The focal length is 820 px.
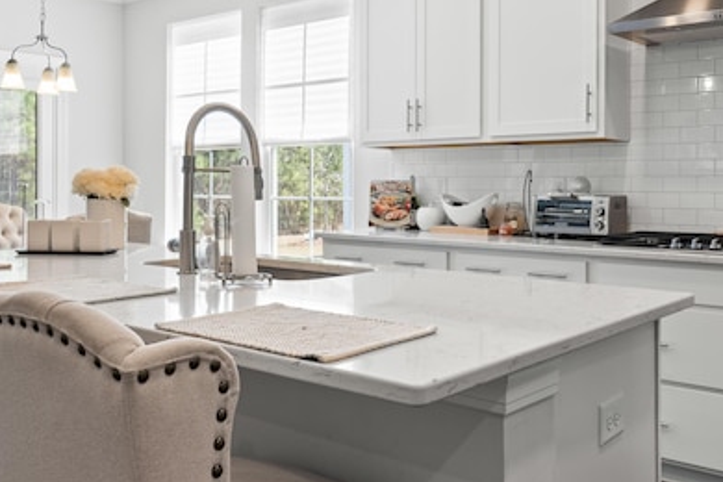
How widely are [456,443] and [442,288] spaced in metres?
0.61

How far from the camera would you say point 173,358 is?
3.13 ft

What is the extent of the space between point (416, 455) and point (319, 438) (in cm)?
23

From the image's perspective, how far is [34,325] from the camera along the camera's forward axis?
1.01 metres

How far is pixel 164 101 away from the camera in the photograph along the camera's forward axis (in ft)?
20.6

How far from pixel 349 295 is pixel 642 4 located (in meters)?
2.74

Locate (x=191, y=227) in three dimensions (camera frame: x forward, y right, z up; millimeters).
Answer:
(2241, -468, 39)

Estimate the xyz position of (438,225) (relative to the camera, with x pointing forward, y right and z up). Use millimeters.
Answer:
(4518, 422, 89)

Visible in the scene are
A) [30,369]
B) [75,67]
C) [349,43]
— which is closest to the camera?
[30,369]

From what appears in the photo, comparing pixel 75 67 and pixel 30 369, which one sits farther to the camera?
pixel 75 67

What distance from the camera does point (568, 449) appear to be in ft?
4.93

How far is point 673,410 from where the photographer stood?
3227mm

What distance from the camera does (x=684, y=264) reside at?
10.3ft

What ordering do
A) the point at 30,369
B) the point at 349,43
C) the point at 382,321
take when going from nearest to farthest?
the point at 30,369, the point at 382,321, the point at 349,43

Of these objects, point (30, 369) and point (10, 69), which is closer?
point (30, 369)

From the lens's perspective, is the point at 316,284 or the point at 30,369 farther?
the point at 316,284

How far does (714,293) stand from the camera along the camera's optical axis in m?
3.08

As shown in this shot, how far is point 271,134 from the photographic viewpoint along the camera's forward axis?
5.53 m

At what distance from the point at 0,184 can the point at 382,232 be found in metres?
3.13

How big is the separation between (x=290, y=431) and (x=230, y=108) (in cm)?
103

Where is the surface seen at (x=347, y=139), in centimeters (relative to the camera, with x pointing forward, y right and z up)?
(515, -9, 64)

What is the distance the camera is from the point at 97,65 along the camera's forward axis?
6.40m

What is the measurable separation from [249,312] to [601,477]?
76 centimetres
